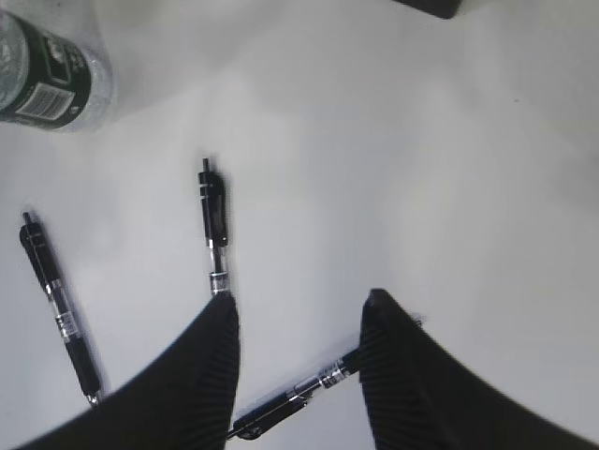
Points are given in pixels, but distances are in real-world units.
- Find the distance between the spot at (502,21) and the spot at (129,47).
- Around 23.6 cm.
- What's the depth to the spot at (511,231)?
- Roughly 27.6 cm.
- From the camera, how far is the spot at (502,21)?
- Around 27.3 cm.
